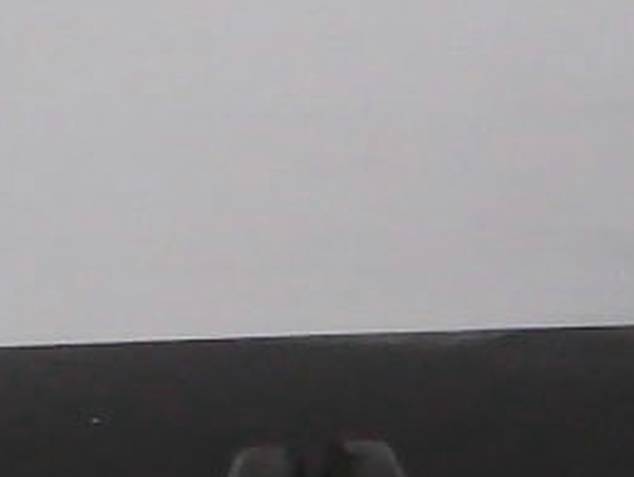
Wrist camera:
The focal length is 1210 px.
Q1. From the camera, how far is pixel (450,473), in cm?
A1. 69.8 centimetres

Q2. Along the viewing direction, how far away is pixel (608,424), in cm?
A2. 74.8 centimetres

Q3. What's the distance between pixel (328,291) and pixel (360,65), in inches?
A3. 6.5 inches

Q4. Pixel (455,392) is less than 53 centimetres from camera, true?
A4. No

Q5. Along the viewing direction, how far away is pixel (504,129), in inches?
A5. 33.1 inches

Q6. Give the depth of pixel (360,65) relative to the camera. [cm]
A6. 81.7 centimetres

